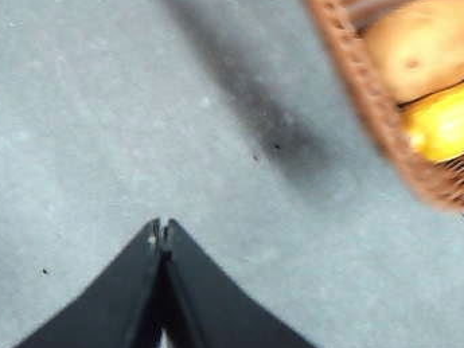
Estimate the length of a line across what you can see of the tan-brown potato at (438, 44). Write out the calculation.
True size ≈ 5.7 cm
Edge pixels: (416, 0), (457, 81)
Apparent size = √((457 − 416)² + (81 − 0)²) = 91 px
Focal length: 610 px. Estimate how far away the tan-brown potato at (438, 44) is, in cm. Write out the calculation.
Distance from the camera = focal length × true size ÷ apparent size = 610 × 5.7 ÷ 91 = 38.2 cm
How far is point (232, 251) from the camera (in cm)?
44.1
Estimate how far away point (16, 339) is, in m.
0.372
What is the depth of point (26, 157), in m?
0.445
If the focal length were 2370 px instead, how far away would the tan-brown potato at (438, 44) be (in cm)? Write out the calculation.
Distance from the camera = focal length × true size ÷ apparent size = 2370 × 5.7 ÷ 91 = 148.5 cm
